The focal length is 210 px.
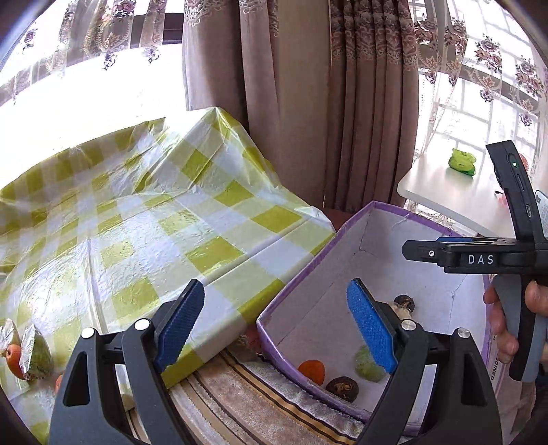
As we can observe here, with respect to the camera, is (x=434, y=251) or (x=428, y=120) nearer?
(x=434, y=251)

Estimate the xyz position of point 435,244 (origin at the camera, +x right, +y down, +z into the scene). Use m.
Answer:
(0.134, 0.014, 0.139)

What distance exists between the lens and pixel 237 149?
36.6 centimetres

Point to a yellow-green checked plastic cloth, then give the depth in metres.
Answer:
(137,223), 0.313 metres

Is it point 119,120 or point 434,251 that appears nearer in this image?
point 434,251

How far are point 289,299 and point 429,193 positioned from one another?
0.397 metres

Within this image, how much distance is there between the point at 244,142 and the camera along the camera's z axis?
1.180ft

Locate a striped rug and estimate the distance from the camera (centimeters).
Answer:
(240,404), 12.1 centimeters

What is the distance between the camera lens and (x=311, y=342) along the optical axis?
0.263m

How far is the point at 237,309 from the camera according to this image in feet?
0.615

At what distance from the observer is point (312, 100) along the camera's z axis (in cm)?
66.6

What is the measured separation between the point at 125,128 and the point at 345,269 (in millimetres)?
706

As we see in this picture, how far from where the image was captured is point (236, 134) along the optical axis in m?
0.358

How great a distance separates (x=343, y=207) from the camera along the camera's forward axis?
2.981ft

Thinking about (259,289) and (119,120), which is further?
(119,120)

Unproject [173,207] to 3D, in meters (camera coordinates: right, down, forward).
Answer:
(-0.186, -0.035, 0.354)

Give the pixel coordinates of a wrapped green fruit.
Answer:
[36,353]

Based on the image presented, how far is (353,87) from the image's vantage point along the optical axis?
24.99 inches

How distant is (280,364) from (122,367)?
14.5 centimetres

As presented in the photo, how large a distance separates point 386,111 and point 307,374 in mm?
772
